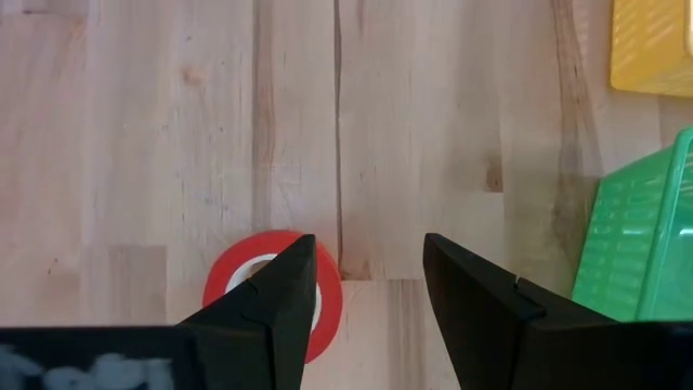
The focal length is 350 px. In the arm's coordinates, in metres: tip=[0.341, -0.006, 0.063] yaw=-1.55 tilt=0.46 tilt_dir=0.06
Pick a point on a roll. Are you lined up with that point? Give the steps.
Roll: at (224, 264)
Going straight down, the gripper lands at: (367, 244)
Gap right in the picture: about -0.064 m
Gap up in the picture: about -0.009 m
Picture right, in the arm's axes = (cos(yaw), sin(yaw)) = (cos(-1.55), sin(-1.55)) = (0.021, -1.000)
Picture up, in the arm's axes = (-sin(yaw), cos(yaw)) = (1.000, 0.021)
Move = gap right * picture right + gap up * picture up = -0.064 * (0.021, -1.000) + (-0.009) * (1.000, 0.021) = (-0.010, 0.064) m
Target = tip + move = (0.341, -0.006) + (-0.010, 0.064) = (0.331, 0.058) m
Distance to move = sqrt((-0.010)^2 + 0.064^2) = 0.065 m
Lined up (within 0.02 m)? 0.065 >= 0.02, so no
